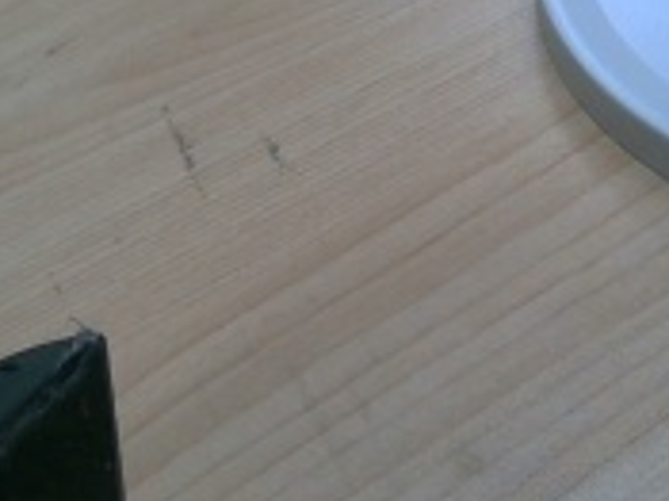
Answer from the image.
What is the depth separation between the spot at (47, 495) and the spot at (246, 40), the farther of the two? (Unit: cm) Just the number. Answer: 16.7
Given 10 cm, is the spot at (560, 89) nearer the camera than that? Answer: no
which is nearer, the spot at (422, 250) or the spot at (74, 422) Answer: spot at (74, 422)
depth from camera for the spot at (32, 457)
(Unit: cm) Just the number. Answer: 7.9
